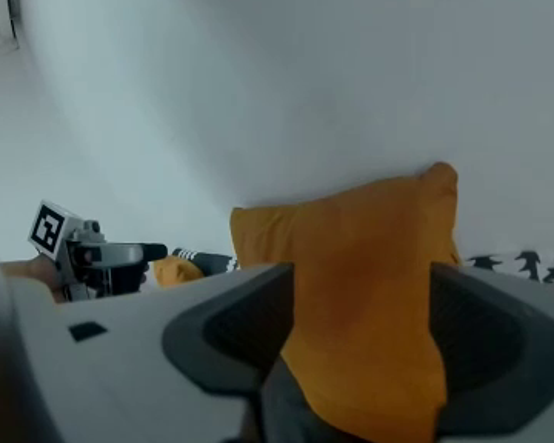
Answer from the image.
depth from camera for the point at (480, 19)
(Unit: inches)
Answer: 3.0
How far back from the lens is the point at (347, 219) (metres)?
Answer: 0.234
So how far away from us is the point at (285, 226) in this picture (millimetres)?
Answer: 317
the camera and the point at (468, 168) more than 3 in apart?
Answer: yes
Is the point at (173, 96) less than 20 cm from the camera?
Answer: no
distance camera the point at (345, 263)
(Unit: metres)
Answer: 0.230
